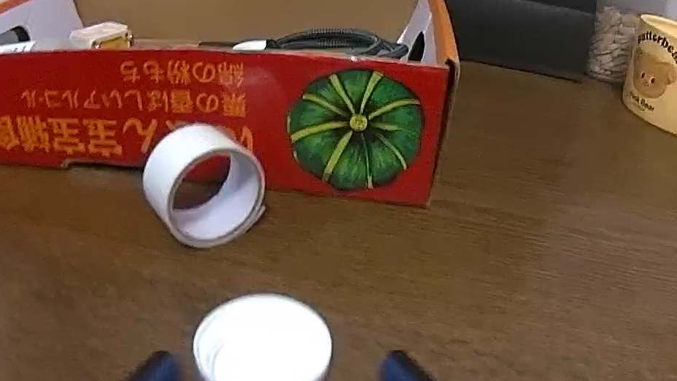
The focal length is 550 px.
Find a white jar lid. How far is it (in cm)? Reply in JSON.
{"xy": [261, 348], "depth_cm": 15.1}
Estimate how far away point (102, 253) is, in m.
0.22
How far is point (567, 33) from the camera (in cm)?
39.2
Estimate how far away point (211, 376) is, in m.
0.15
